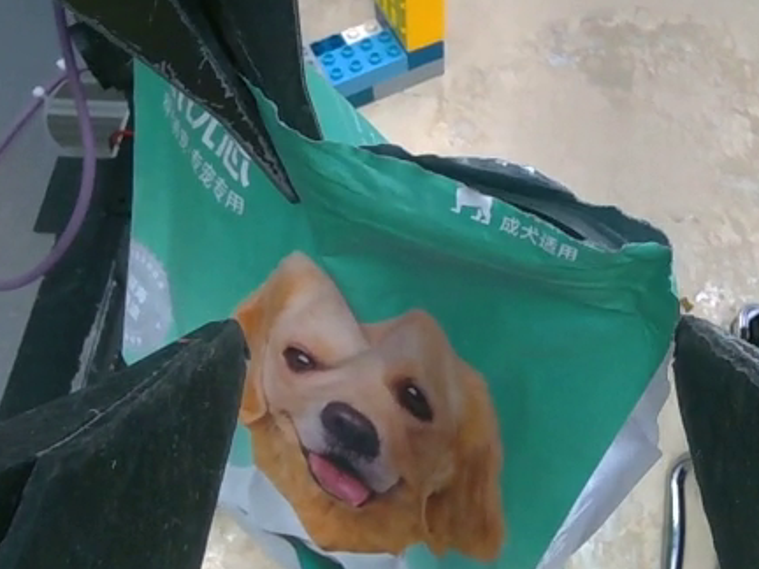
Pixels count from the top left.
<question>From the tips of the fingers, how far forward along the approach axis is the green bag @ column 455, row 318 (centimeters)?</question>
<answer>3.2 centimeters</answer>
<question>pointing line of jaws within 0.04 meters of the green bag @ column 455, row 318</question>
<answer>yes</answer>
